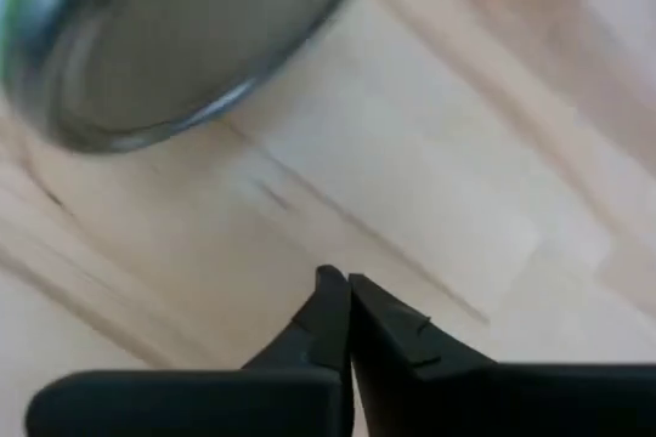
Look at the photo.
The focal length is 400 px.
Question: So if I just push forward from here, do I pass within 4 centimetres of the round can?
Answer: no

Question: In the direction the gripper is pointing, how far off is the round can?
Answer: 2.7 centimetres

